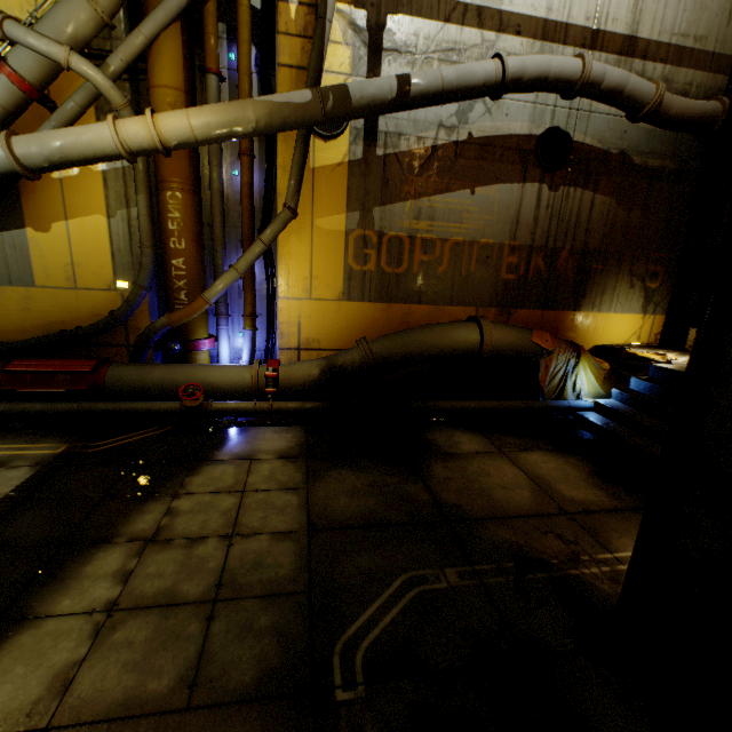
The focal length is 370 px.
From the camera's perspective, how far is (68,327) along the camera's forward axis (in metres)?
6.95

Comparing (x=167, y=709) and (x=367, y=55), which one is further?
(x=367, y=55)

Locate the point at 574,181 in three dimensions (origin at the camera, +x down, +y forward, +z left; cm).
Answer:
(-395, 783, -447)

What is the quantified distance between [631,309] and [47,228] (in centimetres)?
1238

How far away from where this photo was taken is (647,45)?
736 cm

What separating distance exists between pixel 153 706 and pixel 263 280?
6.79 m

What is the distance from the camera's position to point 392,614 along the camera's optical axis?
2.90 m

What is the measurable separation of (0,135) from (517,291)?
9198 mm

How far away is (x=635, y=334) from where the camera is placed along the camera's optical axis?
909 cm

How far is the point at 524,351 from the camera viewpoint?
7.36 m

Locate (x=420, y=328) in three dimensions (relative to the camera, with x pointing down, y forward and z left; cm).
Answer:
(-71, 704, -104)

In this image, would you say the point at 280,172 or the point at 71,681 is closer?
the point at 71,681

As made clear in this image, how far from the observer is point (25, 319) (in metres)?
6.79

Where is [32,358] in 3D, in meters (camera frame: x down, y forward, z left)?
(-0.12, 6.11, 5.57)

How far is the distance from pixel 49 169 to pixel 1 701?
252 inches

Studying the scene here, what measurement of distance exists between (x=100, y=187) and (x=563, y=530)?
8.79 meters

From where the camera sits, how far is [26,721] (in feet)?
6.92

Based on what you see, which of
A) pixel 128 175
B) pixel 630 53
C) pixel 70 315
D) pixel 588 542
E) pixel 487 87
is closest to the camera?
pixel 588 542

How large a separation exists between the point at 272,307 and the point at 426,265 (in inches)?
133

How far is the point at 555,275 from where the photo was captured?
8320 mm

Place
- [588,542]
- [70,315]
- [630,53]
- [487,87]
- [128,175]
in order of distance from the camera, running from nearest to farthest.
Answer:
[588,542]
[487,87]
[128,175]
[70,315]
[630,53]

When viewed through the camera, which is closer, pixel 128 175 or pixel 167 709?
pixel 167 709

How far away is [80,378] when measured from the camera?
6059 mm
